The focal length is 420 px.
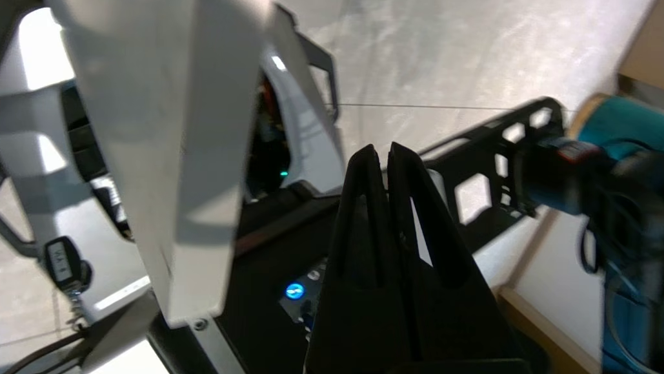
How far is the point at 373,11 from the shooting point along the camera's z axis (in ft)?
3.713

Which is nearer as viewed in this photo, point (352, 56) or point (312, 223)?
point (312, 223)

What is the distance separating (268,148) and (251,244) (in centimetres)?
41.1

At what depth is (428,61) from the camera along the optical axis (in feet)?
4.435

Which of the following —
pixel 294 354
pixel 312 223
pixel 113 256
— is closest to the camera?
pixel 294 354

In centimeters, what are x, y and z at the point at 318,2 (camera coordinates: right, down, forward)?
(-3.4, -45.5, 103.4)

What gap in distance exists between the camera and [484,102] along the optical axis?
1.648 meters

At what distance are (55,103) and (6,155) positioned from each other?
0.087 meters

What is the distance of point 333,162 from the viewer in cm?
82.9

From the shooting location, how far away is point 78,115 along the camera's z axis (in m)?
0.591

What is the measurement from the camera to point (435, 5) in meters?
1.229

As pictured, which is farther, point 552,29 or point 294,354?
point 552,29

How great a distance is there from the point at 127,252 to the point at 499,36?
1346 millimetres

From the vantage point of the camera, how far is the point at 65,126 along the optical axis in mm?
584

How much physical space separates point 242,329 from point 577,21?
1861mm

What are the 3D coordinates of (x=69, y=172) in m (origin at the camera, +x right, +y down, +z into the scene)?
(-0.364, -0.020, 0.598)

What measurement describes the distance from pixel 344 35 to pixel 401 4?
0.191 metres

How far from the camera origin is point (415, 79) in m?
1.370

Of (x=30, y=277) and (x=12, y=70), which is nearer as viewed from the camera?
(x=12, y=70)

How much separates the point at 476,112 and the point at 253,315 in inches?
60.47

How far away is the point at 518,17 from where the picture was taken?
4.715 feet

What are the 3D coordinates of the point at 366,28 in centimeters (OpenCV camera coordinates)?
(9.6, -43.7, 115.1)

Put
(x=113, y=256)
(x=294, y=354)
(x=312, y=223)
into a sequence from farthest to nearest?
(x=113, y=256) > (x=312, y=223) > (x=294, y=354)
